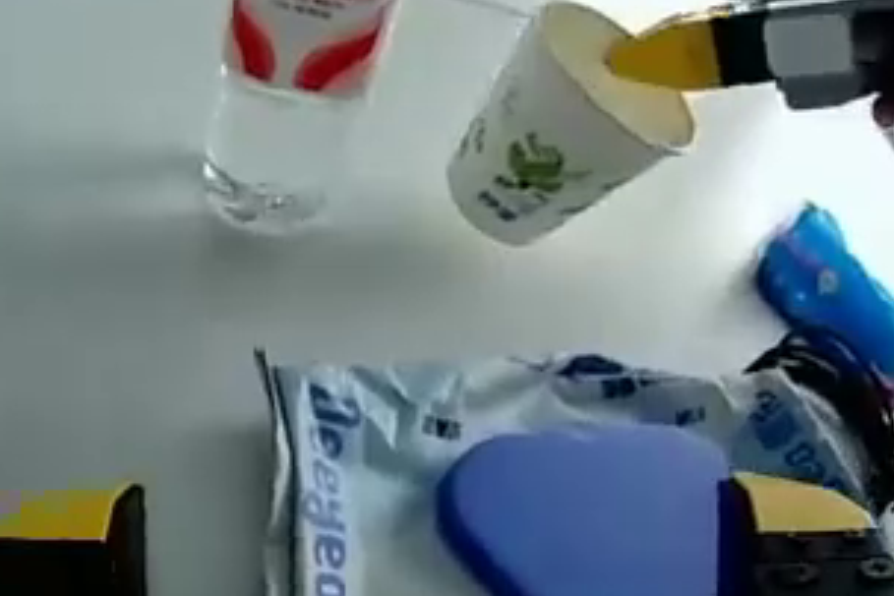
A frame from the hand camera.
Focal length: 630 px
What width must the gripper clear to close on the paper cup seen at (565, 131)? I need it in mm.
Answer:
About 78 millimetres.
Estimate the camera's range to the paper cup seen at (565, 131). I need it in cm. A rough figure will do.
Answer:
Roughly 20 centimetres.
